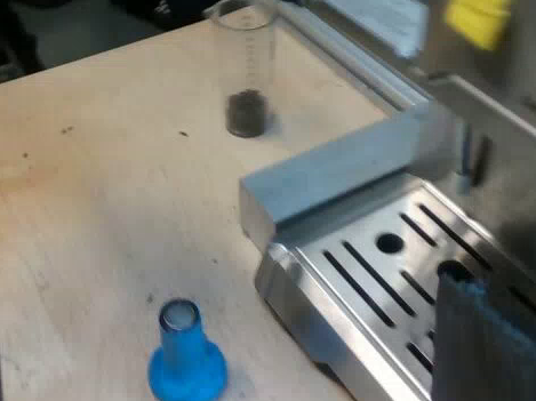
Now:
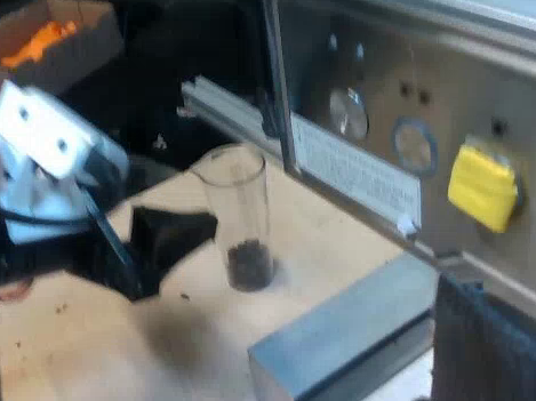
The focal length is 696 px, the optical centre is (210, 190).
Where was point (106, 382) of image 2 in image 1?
[106, 198]
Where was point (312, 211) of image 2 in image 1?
[312, 73]
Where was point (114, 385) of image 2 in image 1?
[113, 201]
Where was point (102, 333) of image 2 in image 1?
[104, 156]
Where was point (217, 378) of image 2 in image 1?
[207, 206]
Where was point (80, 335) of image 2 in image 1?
[84, 156]
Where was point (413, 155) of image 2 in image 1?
out of view
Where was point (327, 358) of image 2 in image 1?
[309, 194]
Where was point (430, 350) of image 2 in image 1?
[401, 196]
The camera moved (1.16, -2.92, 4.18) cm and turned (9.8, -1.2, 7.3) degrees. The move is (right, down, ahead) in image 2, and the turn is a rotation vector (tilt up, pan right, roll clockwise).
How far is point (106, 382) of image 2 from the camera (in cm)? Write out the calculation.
In image 1: (106, 198)
Lens distortion: small
Without the rotation = (106, 198) rotated by (-9.8, 1.2, -7.3) degrees = (129, 331)
Parallax in y = 331 - 382 = -51 px
Pixels from centre = 331 - 190 = 141 px
Depth = (focal length × move down - pixels from centre × move ahead) / parallax = (696 × (-2.92) - 141 × 4.18) / (-51) = (-2032.32 - 589.38) / (-51) = -2621.7 / (-51) = 51.4 cm
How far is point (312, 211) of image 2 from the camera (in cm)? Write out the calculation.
In image 1: (312, 73)
Lens distortion: small
Without the rotation = (312, 73) rotated by (-9.8, 1.2, -7.3) degrees = (317, 180)
Parallax in y = 180 - 211 = -31 px
Pixels from centre = 180 - 190 = -10 px
Depth = (focal length × move down - pixels from centre × move ahead) / parallax = (696 × (-2.92) - (-10) × 4.18) / (-31) = (-2032.32 - (-41.8)) / (-31) = -1990.52 / (-31) = 64.2 cm
